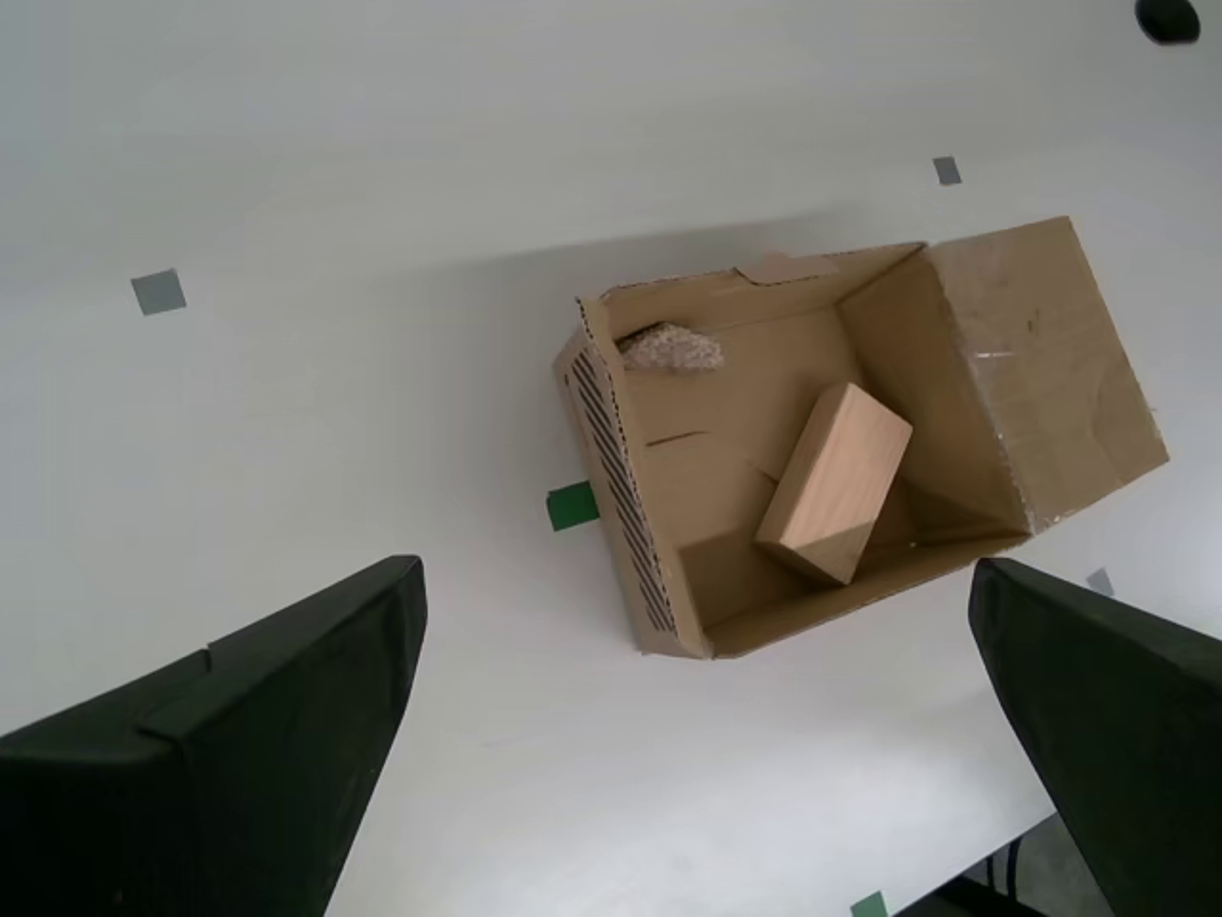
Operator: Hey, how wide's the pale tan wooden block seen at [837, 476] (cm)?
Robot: 6.9 centimeters.
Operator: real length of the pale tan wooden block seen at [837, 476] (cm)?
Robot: 12.8 centimeters.
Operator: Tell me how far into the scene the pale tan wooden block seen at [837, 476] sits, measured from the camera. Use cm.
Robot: 49.9 centimeters.
